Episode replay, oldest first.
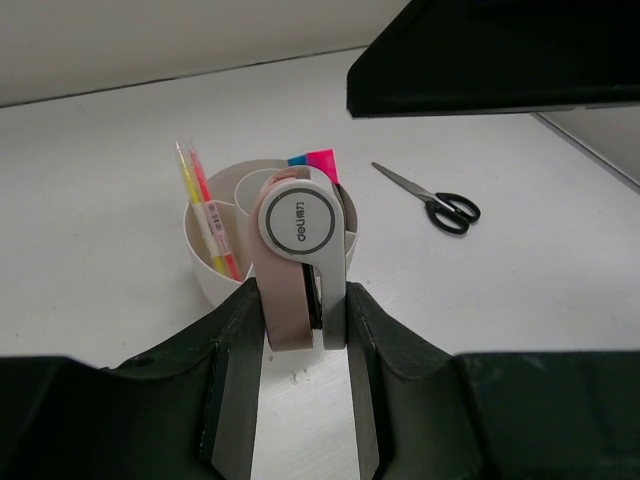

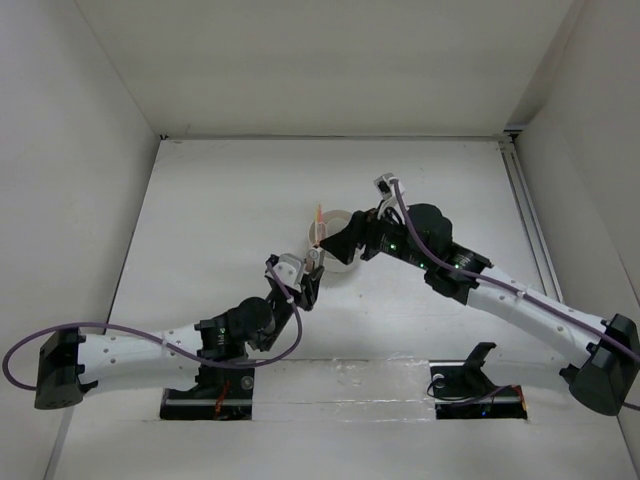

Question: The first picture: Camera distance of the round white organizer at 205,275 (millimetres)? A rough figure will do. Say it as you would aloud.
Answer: three hundred ten millimetres

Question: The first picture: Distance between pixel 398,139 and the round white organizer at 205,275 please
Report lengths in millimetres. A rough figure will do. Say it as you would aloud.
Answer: three hundred eighty-one millimetres

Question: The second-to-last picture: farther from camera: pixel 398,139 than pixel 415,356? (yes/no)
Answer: yes

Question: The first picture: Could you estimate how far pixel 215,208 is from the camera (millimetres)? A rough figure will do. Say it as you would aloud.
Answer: three hundred twenty-eight millimetres

